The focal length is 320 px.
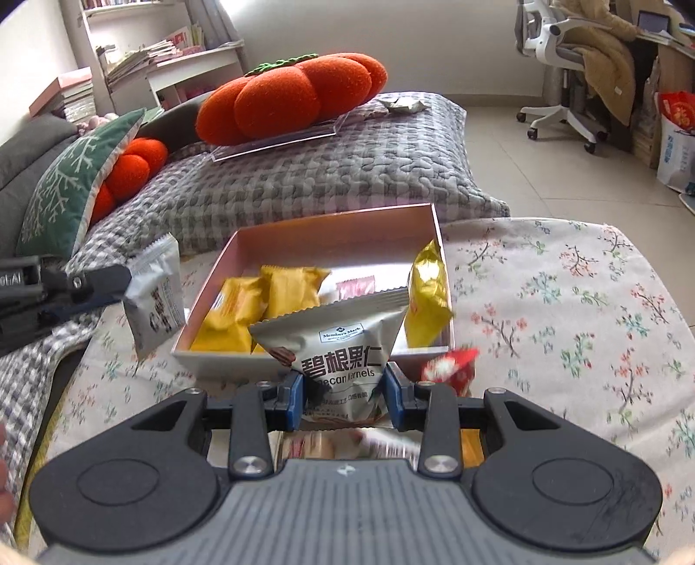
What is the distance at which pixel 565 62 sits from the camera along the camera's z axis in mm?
919

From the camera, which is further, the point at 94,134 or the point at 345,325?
the point at 94,134

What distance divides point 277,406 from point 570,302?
0.311 m

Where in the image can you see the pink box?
[434, 225]

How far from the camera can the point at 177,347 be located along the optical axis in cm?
28.6

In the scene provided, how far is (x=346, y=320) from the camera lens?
0.408ft

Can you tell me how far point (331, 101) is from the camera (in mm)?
454

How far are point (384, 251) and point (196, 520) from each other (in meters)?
0.358

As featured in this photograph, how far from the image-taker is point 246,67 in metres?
1.770

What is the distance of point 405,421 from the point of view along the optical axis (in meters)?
0.091

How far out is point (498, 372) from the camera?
0.245m

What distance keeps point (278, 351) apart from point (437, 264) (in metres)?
0.189

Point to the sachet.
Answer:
(153, 296)

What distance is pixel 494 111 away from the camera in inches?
67.37

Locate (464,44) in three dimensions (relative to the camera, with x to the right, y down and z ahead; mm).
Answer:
(792, -1660, 1540)

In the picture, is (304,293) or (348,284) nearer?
(304,293)

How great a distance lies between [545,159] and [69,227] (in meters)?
1.693

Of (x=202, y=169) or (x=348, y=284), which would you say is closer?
(x=348, y=284)

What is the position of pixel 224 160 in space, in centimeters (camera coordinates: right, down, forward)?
(-23.4, -26.6, 56.4)
